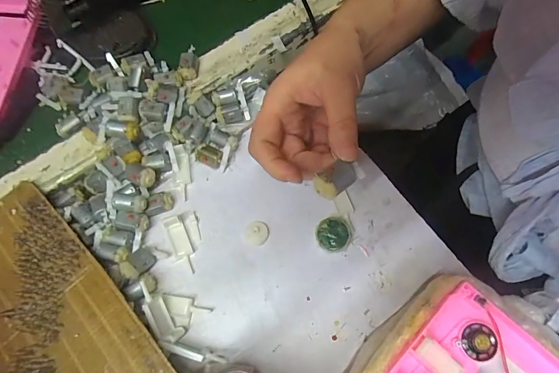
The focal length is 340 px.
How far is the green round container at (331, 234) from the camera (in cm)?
33.2
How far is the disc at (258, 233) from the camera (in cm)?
33.9
